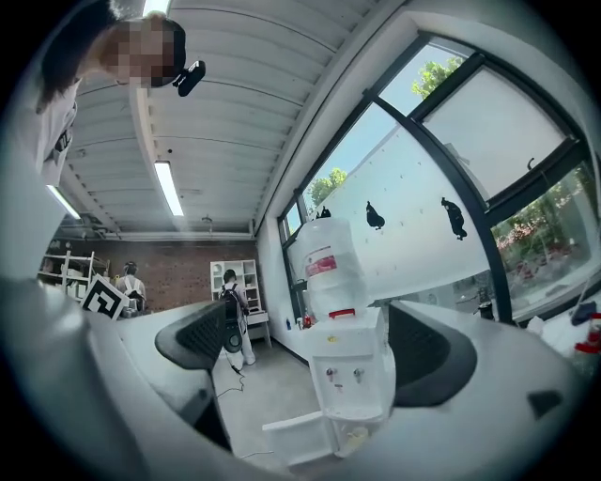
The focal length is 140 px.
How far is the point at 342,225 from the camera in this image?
0.643 meters

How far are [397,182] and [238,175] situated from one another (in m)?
2.315

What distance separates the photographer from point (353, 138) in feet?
4.292

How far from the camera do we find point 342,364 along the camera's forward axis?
0.409 meters

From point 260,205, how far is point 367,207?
2438 millimetres

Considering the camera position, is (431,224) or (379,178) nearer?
(431,224)

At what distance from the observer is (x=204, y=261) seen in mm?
3132

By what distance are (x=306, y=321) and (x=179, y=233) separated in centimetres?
347.9

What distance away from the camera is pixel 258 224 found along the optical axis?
3528mm

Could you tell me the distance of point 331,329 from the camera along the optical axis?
461 millimetres

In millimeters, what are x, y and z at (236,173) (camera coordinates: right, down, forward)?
(-1112, -1061, 2147)

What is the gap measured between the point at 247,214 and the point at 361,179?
2.881m

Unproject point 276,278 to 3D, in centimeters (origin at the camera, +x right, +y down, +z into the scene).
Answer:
(-49.9, 83.5, 267.6)

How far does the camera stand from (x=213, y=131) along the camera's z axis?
54.47 inches

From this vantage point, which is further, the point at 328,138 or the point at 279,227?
the point at 279,227

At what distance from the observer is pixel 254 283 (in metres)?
3.267

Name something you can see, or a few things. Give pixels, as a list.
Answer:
- dispenser (353,365)

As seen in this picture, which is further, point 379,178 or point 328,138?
point 328,138
